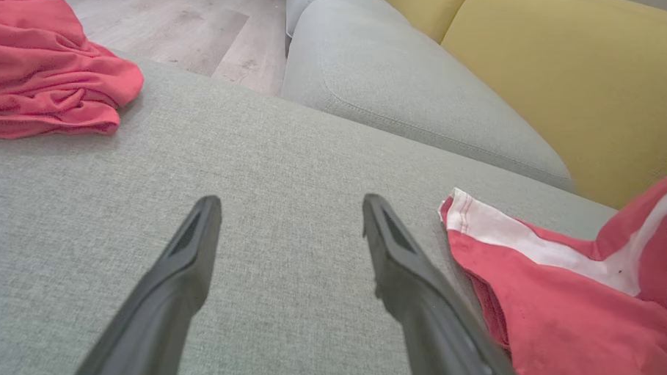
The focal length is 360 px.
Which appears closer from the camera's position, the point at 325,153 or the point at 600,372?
the point at 600,372

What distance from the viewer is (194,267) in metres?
0.076

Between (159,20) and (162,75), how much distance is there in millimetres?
1476

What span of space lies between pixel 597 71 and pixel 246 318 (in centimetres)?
96.4

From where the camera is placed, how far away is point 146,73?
1.093ft

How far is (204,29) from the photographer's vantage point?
164.9cm

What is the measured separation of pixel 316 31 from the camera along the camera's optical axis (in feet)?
3.170

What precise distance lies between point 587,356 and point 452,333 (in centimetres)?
19.5

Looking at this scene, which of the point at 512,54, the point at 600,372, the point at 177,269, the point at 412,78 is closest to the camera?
the point at 177,269

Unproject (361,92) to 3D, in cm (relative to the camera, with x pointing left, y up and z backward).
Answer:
(-4.8, 16.7, -63.2)

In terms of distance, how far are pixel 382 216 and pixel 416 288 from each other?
25 millimetres

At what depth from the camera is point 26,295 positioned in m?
0.139

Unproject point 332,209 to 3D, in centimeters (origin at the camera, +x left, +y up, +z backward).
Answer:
(0.1, -1.6, -26.0)

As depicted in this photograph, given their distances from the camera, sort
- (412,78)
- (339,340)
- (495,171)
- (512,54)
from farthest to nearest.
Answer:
(512,54) > (412,78) > (495,171) > (339,340)

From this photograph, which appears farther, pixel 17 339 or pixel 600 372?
pixel 600 372

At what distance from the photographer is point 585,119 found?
2.726 feet

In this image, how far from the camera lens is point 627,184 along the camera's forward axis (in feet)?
2.379

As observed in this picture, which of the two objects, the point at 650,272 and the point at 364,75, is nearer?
the point at 650,272

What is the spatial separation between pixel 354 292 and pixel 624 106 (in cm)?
81.8

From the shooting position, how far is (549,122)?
0.916 meters

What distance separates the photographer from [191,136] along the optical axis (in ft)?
0.878

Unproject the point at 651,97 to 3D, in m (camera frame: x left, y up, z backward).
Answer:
(-0.593, 0.168, -0.714)

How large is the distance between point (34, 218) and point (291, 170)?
6.67 inches
